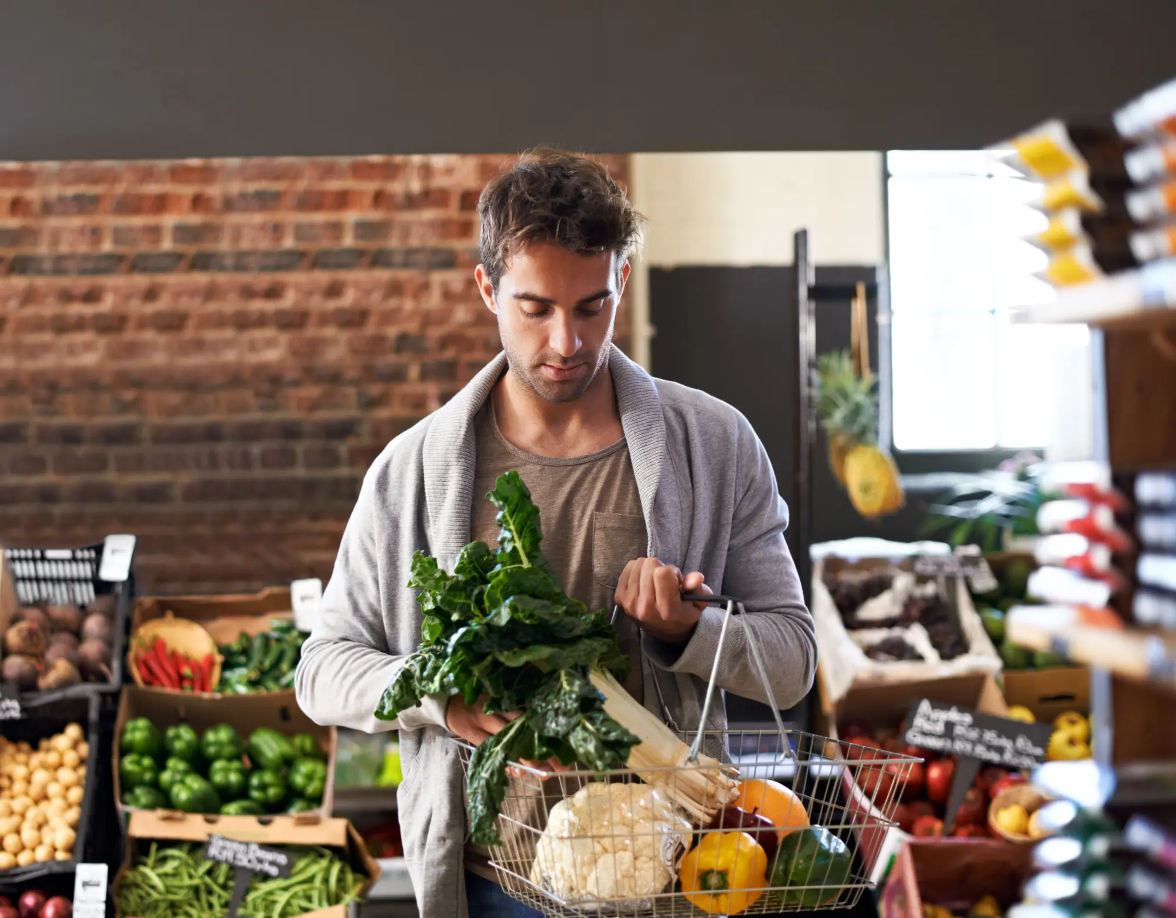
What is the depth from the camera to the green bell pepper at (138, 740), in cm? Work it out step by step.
Opposite edges: (119, 739), (162, 739)
Real size parallel to the image plane ≈ 12.2 cm
Size in pixels = 162 - 119 = 43 px
Focal length ≈ 1170 px
Distance = focal length × real size / size in pixels = 1170 × 12.2 / 43 = 332.0 cm
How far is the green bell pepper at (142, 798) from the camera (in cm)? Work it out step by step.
Opposite edges: (121, 795), (167, 799)
Real size parallel to the image plane ≈ 12.6 cm
Size in pixels = √((167 - 121)² + (799 - 795)²) = 46 px
Distance = focal length × real size / size in pixels = 1170 × 12.6 / 46 = 320.5 cm
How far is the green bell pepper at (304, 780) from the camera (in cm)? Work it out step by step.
Opposite edges: (309, 756), (310, 799)
Real size parallel to the image plane ≈ 12.3 cm
Size in pixels = √((310 - 309)² + (799 - 756)²) = 43 px
Distance = focal length × real size / size in pixels = 1170 × 12.3 / 43 = 334.7 cm
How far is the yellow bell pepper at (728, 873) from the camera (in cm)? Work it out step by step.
Opposite edges: (678, 873), (765, 873)
Real size parallel to the image plane ≈ 10.1 cm
Size in pixels = 765 - 678 = 87 px
Distance = focal length × real size / size in pixels = 1170 × 10.1 / 87 = 135.8 cm
